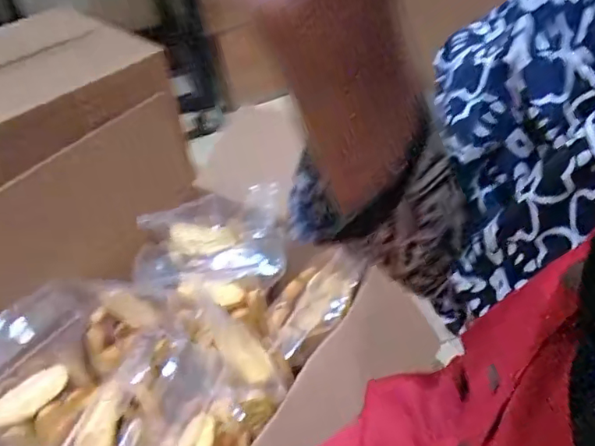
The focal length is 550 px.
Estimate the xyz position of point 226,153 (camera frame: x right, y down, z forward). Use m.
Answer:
(-0.141, -0.138, 1.099)

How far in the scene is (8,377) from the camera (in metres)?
0.617

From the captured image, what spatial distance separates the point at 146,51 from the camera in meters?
1.059

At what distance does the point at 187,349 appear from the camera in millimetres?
646

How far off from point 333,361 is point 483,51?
0.413 meters

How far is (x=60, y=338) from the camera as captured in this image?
655mm

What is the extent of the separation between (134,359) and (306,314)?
20.6 cm

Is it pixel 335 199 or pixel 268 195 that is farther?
pixel 268 195

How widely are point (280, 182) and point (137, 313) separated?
0.265 metres

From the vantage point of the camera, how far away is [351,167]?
0.307m

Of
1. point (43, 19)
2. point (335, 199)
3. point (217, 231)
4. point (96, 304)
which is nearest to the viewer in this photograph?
point (335, 199)

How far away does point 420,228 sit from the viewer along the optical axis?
28.4cm

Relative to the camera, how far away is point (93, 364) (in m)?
0.671

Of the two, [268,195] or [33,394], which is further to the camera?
[268,195]

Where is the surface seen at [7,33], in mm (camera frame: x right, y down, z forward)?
(-470, -307, 911)

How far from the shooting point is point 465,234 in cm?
29.6

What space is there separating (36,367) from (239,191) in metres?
0.623

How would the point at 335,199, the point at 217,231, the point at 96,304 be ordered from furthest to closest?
the point at 217,231
the point at 96,304
the point at 335,199

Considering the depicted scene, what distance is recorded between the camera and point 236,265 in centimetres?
70.9

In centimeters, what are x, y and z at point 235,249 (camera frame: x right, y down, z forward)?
(-8.2, 3.4, 72.2)

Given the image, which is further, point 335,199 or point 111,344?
point 111,344

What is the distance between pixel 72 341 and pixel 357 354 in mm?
338

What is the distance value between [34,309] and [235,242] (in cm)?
25.4
